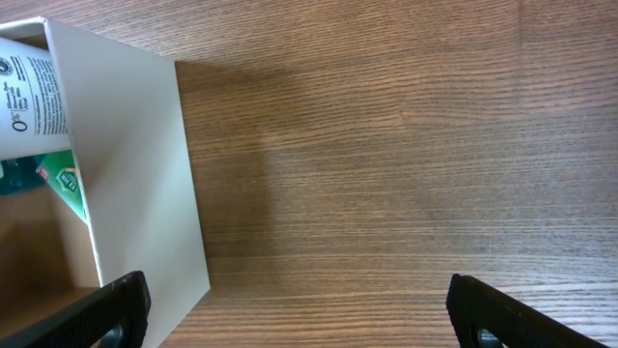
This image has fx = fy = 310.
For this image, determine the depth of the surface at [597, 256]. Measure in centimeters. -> ~21.0 cm.
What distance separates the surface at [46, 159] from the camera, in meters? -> ~0.233 m.
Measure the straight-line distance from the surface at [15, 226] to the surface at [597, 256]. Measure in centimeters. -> ~46.8 cm.
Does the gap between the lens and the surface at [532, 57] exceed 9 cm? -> Yes.
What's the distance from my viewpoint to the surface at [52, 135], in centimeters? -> ~15.4 cm.
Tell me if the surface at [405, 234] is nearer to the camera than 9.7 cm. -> No.
